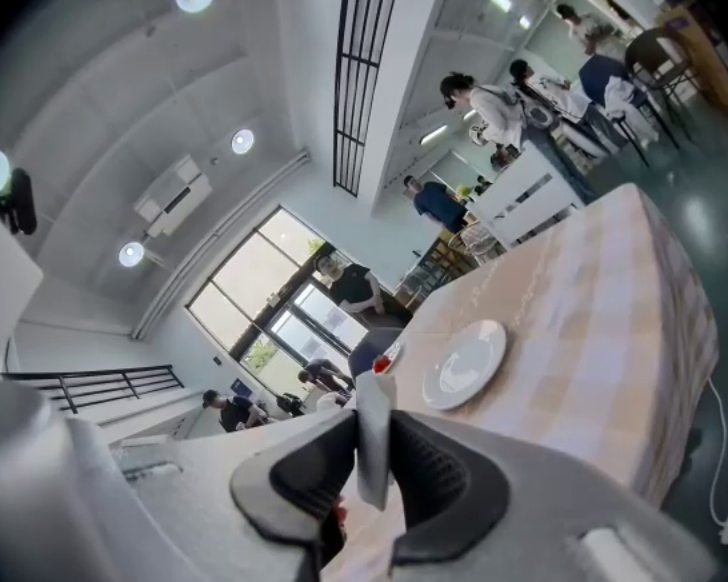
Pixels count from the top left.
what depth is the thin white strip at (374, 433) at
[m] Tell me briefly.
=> The camera is separated from the thin white strip at (374, 433) by 0.08 m.
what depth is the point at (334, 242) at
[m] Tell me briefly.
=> The camera is separated from the point at (334, 242) by 4.53 m.
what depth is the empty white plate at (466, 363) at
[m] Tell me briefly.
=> The camera is separated from the empty white plate at (466, 363) by 0.25 m.
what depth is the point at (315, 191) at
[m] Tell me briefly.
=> The camera is separated from the point at (315, 191) by 4.81 m.
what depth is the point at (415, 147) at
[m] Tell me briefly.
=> The camera is separated from the point at (415, 147) by 4.00 m.
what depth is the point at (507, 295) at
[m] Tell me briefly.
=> The camera is separated from the point at (507, 295) by 0.28 m.
